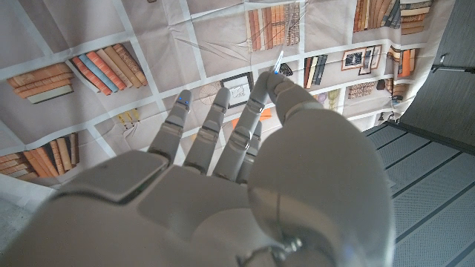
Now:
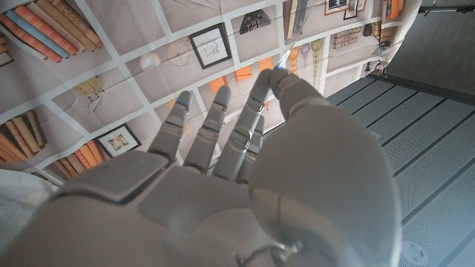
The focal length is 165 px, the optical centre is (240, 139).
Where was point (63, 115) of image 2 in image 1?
[100, 139]
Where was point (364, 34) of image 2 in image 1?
[378, 88]
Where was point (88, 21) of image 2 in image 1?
[140, 65]
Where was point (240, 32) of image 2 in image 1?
hidden
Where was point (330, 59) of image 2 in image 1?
[345, 107]
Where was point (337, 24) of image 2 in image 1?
[352, 78]
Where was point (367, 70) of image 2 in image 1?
[381, 119]
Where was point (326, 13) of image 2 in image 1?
[342, 69]
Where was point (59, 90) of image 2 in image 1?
[102, 117]
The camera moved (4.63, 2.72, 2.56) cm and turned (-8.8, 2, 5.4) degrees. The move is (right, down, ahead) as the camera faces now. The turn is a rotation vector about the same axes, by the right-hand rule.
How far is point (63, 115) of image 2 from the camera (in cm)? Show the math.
Same point in image 1: (100, 139)
Lens distortion: small
Without the rotation = (100, 139) rotated by (8.8, -2, -5.4) degrees = (88, 127)
Disparity in x = 88 - 63 = 25 px
Pixels from centre = 88 - 240 = -152 px
Depth = (focal length · move right - pixels from centre · move ahead) / disparity = (165 · 4.63 - (-152) · 2.56) / 25 = (763.95 - (-389.12)) / 25 = 1153.07 / 25 = 46.1 cm
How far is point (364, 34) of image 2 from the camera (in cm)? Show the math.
Same point in image 1: (378, 88)
Lens distortion: small, but non-square pixels can throw off triangulation
Estimated depth ≈ 73.3 cm
